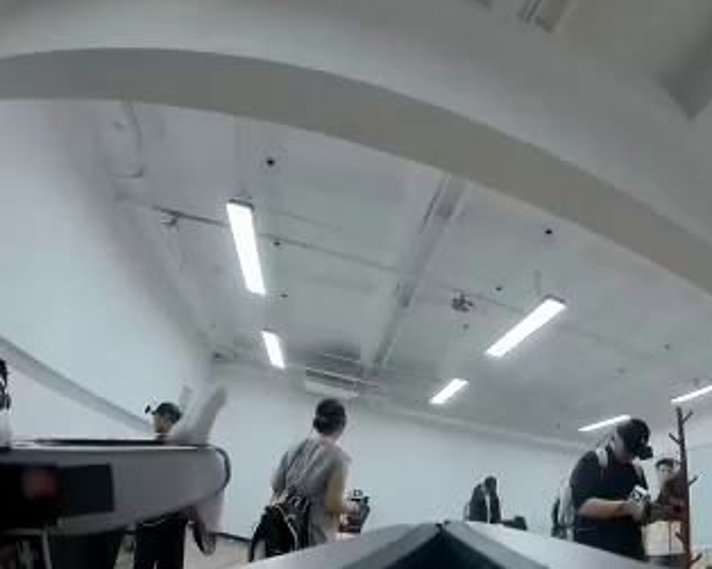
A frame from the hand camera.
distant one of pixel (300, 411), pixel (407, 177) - pixel (300, 411)
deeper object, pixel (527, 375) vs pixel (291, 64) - pixel (527, 375)
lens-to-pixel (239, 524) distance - 4.68 metres
